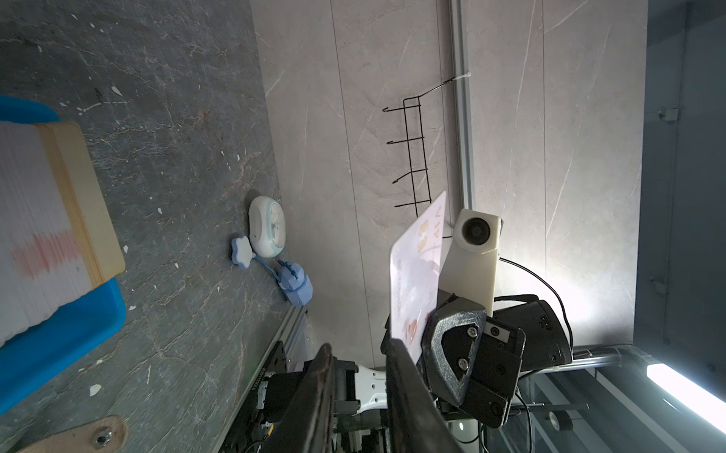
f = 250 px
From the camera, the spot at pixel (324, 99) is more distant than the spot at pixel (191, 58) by 12.1 inches.
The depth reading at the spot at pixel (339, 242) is 27.3 inches.
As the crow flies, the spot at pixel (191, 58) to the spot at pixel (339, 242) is 18.7 inches.
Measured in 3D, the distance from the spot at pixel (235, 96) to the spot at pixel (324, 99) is 9.7 inches.
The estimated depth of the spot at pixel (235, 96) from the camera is 17.3 inches.
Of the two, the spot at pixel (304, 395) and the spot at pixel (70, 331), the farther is the spot at pixel (70, 331).
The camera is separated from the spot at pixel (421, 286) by 4.4 inches.
